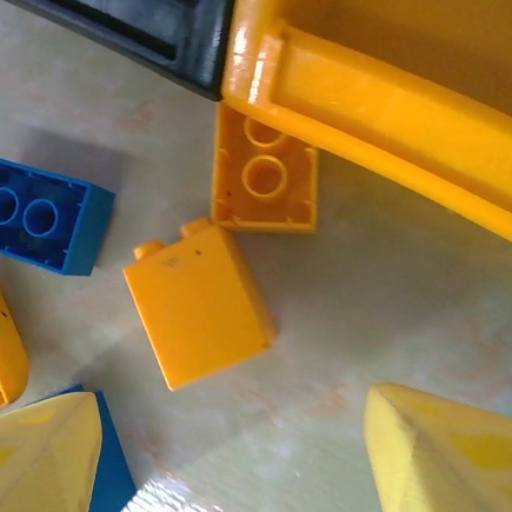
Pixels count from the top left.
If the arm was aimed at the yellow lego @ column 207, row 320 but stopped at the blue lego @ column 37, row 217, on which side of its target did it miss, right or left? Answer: left
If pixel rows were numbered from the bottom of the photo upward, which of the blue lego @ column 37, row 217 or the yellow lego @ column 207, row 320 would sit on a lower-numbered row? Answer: the yellow lego
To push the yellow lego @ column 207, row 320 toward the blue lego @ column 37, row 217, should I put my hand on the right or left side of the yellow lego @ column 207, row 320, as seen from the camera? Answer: right
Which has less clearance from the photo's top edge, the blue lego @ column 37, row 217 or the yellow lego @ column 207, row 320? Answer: the blue lego
